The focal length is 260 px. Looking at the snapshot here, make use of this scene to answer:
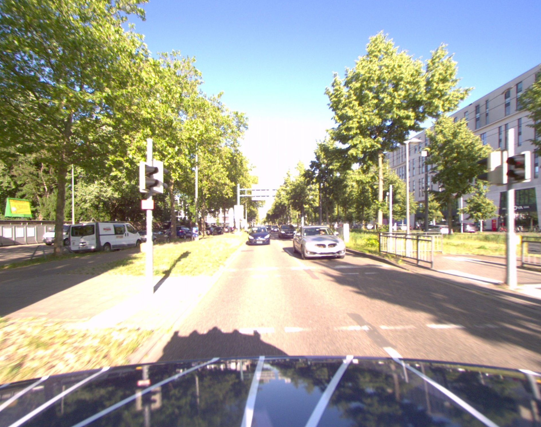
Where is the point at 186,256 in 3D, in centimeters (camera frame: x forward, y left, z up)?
(1246, 411, -212)

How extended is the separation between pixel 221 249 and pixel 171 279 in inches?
300

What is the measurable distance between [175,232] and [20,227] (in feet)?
45.1

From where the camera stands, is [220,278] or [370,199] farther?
[370,199]

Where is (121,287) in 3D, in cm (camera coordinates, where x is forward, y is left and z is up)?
(685, 406, -203)

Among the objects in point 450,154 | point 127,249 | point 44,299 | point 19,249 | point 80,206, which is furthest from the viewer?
point 80,206

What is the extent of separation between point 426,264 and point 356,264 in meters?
2.34

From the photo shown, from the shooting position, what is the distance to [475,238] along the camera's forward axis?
19.8 meters

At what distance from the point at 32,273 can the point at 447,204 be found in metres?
29.8

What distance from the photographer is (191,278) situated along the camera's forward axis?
802 centimetres

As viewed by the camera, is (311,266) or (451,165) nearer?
(311,266)

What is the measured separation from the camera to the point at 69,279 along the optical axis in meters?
7.77

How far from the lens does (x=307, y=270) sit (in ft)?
30.0

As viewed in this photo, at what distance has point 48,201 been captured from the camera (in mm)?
31703

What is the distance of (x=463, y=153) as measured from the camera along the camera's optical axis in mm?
22720

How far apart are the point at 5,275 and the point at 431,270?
14.2 metres

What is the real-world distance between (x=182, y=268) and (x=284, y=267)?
3870 millimetres

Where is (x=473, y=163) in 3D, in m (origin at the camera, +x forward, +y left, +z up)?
(21.13, -15.90, 3.86)

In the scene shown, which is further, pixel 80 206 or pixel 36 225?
pixel 80 206

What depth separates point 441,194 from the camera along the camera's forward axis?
22627 mm

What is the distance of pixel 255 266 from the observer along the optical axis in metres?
10.3

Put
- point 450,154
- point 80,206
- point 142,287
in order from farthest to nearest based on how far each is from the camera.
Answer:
1. point 80,206
2. point 450,154
3. point 142,287

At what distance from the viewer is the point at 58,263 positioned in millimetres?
11210
